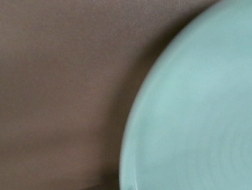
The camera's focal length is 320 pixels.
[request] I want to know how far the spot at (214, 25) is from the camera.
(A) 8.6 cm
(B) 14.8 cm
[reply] B
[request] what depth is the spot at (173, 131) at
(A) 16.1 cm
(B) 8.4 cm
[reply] A
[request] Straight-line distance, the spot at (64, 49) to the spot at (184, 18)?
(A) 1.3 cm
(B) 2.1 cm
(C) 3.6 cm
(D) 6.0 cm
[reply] D
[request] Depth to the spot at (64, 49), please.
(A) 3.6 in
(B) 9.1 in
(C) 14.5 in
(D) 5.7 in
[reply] D
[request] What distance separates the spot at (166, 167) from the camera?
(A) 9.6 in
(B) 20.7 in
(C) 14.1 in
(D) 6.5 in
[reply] D
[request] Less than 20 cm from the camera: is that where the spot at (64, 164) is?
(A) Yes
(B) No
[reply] A
